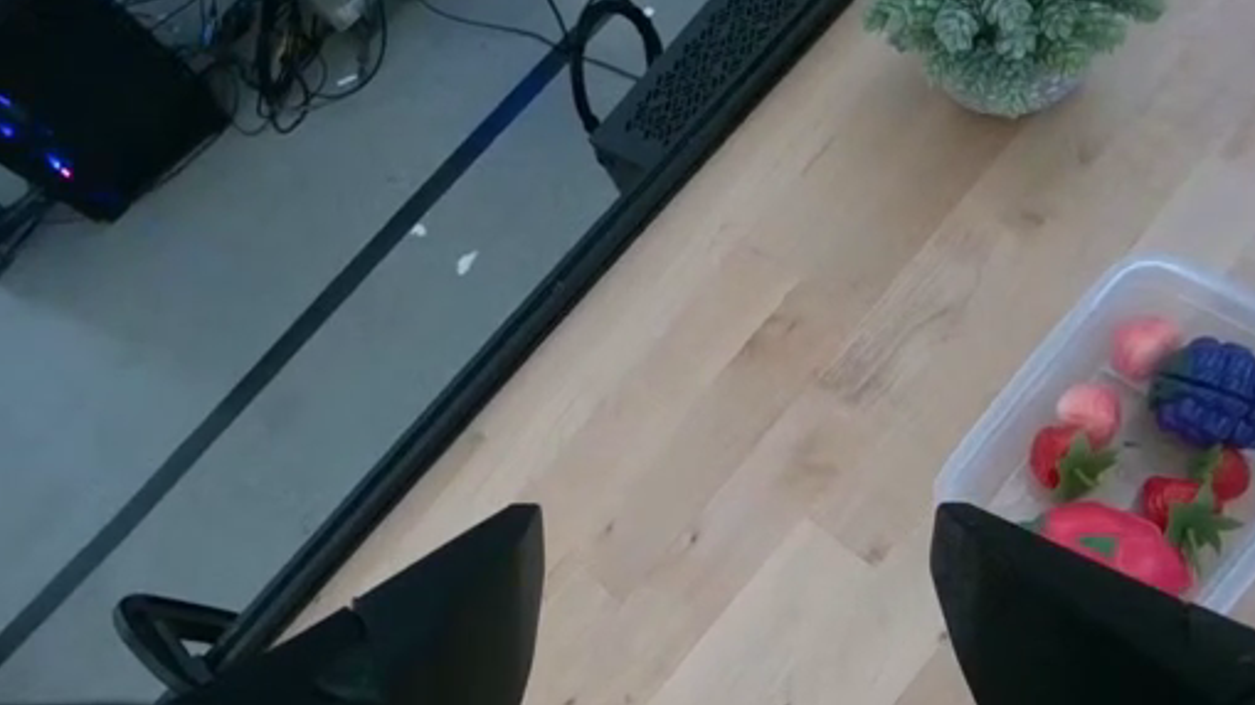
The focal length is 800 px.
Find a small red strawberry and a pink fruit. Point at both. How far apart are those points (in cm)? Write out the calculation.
Small red strawberry: pixel (1184, 506), depth: about 34.8 cm
Pink fruit: pixel (1091, 403), depth: about 38.5 cm
Offset in the image plane: about 5.1 cm
Depth offset = 38.5 - 34.8 = 3.7 cm
Total distance = sqrt(offset in the image plane^2 + depth offset^2) = sqrt(5.1^2 + 3.7^2) = 6.3 cm
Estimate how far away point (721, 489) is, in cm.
45.0
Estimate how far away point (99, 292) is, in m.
2.061
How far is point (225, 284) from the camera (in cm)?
192.0
